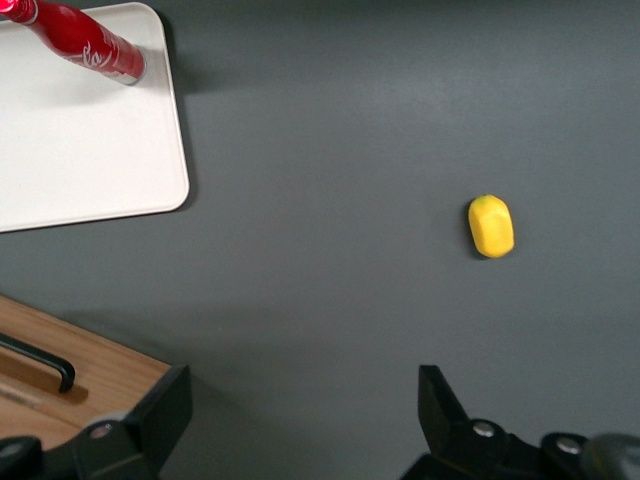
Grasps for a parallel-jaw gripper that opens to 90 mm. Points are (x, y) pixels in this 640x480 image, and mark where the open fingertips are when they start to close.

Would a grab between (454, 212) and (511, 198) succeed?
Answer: Yes

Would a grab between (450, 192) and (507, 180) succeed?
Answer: No

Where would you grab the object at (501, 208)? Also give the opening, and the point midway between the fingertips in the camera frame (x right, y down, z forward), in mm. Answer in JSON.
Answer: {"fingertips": [[458, 236], [513, 214]], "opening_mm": 78, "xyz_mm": [215, -20, 513]}

